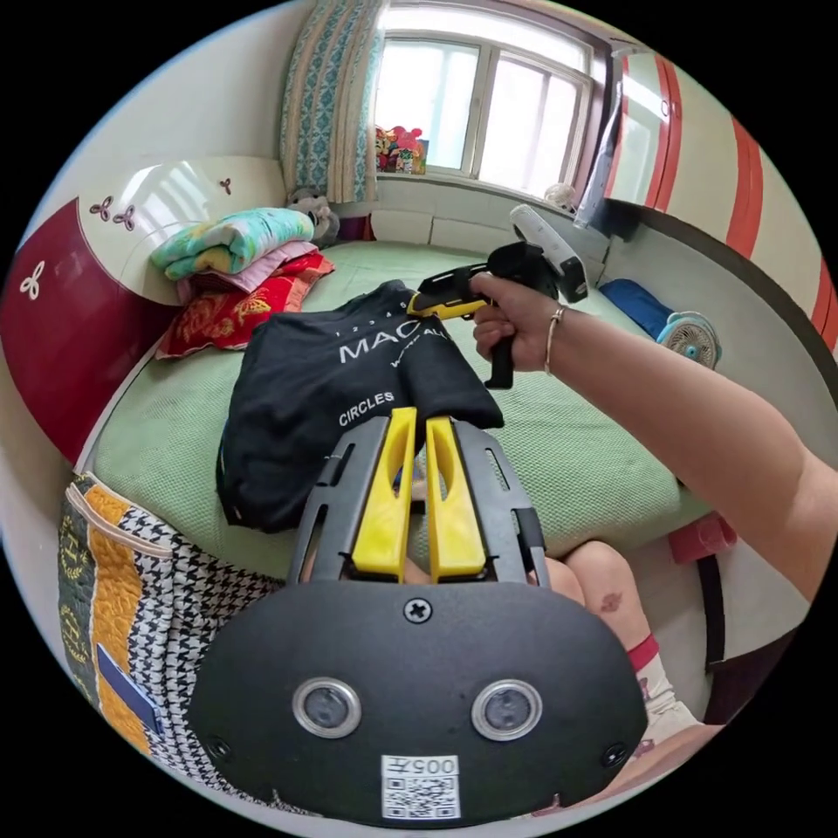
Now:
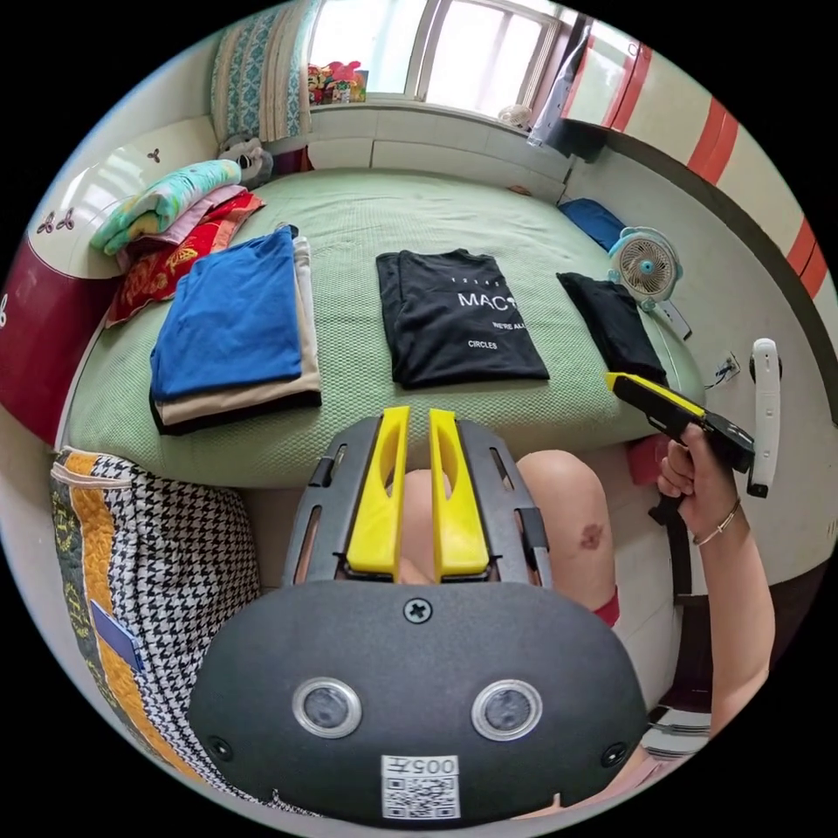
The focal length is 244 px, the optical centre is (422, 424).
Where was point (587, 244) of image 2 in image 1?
[631, 327]
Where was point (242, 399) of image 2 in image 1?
hidden
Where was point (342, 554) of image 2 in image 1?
on the gripper
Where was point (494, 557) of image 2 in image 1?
on the gripper
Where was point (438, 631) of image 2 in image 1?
on the gripper
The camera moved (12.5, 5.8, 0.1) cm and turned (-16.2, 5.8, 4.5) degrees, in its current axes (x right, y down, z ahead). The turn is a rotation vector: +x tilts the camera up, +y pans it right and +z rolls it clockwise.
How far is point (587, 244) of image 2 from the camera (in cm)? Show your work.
In image 1: (631, 327)
Lens distortion: too large to triangulate
Depth by eye ≈ 82.4 cm
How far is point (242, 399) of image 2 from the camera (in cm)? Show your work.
In image 1: hidden, so can't triangulate
Depth by eye ≈ 27.3 cm
